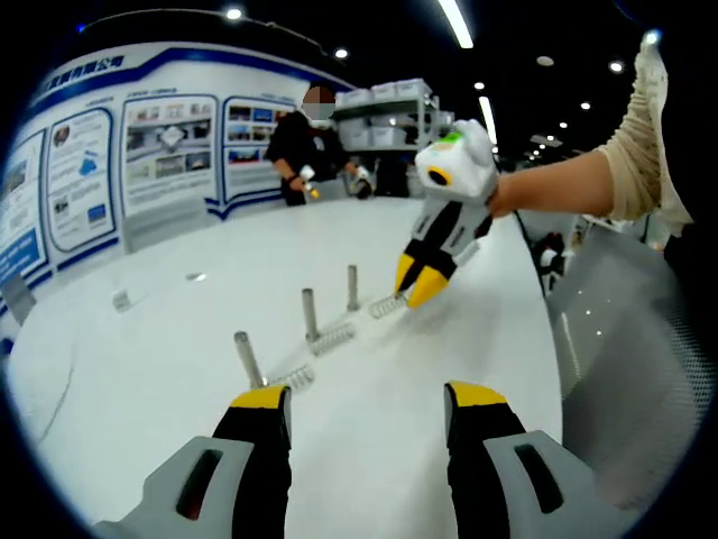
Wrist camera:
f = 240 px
Please report the distance between the lens and the point at (386, 331).
In this image, the depth of the point at (386, 331) is roughly 264 mm.

Give me the range from the camera to the point at (167, 229).
The point at (167, 229) lies at roughly 738 mm from the camera.

Can you tell how far the point at (441, 144) is from the camera?
Along the camera's viewing axis, the point at (441, 144) is 201 mm out.

Need depth of the point at (533, 157) from the camera.
Seen from the camera, the point at (533, 157) lies at a depth of 3121 mm.

